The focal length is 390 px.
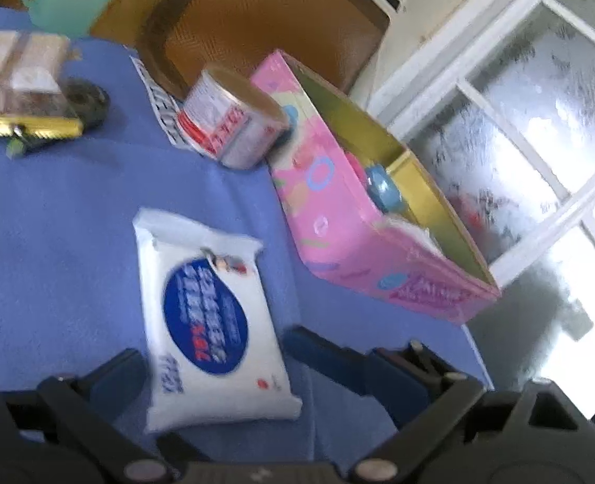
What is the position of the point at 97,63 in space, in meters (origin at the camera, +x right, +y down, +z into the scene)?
(-0.173, -0.163, 0.290)

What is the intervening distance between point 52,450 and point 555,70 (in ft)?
2.56

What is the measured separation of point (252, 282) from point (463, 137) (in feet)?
1.94

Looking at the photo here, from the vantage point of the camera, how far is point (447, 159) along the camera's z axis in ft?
2.21

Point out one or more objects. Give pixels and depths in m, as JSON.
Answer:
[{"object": "red-and-white tin", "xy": [231, 116], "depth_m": 0.276}, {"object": "table", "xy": [14, 227], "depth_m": 0.140}]

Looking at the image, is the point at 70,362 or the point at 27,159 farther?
the point at 27,159

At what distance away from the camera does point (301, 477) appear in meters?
0.06

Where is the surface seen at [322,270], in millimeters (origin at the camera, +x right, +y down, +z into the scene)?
(19, 21, 287)

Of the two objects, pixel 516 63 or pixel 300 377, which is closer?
pixel 300 377

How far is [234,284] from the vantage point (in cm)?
19.6

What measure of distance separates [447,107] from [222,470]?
2.455 ft

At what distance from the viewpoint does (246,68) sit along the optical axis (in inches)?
19.57

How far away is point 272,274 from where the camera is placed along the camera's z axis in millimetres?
244

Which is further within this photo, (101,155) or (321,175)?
(321,175)

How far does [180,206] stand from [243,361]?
0.11 m

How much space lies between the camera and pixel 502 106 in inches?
23.73

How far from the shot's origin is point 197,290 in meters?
0.17

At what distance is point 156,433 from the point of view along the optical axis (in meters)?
0.12
